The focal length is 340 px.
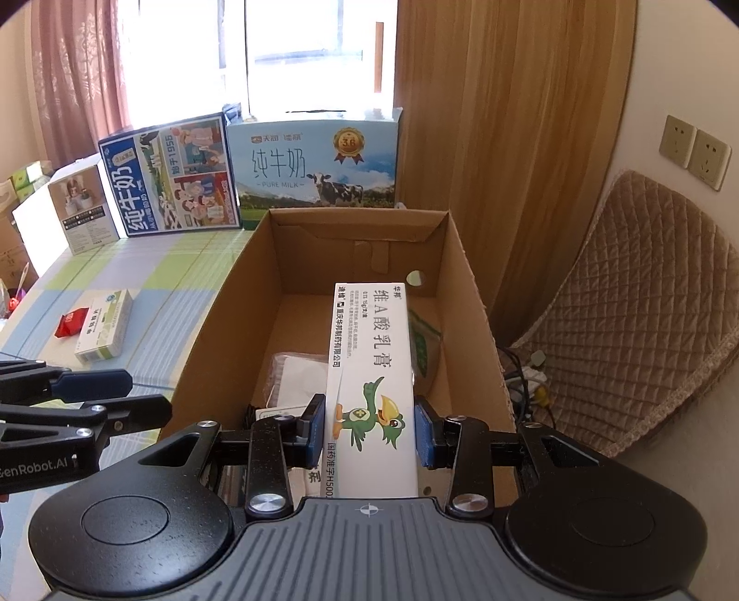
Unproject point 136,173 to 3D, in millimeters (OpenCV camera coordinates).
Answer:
(-429, -270, 490)

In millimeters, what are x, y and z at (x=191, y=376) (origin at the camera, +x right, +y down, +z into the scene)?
(-124, 39, 217)

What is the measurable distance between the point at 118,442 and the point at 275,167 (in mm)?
451

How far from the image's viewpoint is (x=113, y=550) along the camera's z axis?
0.113 ft

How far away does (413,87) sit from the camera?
510 mm

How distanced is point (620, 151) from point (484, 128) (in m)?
0.329

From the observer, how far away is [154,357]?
1.241 feet

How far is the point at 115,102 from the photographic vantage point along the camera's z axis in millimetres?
1024

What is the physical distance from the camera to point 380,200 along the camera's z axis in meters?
0.522

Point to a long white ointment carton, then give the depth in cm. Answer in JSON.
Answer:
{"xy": [369, 370], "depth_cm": 14.0}

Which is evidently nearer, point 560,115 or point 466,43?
point 466,43

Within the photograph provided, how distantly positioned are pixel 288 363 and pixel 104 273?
1.555 ft

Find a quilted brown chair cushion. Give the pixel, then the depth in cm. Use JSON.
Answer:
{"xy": [646, 296], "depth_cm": 45.4}

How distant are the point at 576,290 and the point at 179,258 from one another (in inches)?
31.32

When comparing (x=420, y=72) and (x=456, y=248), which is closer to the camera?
(x=456, y=248)

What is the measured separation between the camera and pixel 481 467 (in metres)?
0.070

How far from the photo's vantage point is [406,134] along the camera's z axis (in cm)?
57.5

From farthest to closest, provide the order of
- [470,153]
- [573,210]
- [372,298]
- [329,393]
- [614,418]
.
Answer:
[573,210]
[470,153]
[614,418]
[372,298]
[329,393]

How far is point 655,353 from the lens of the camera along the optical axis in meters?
0.421
